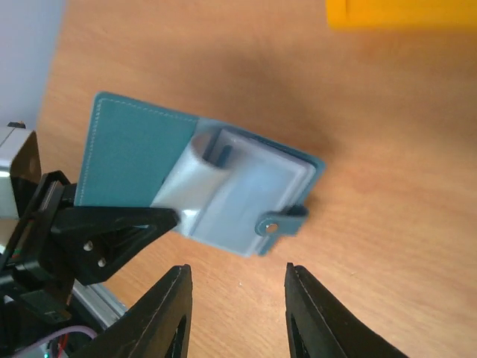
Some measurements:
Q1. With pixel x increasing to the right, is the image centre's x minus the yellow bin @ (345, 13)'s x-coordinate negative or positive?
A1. Negative

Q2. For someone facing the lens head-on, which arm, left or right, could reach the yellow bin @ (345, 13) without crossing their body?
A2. Left

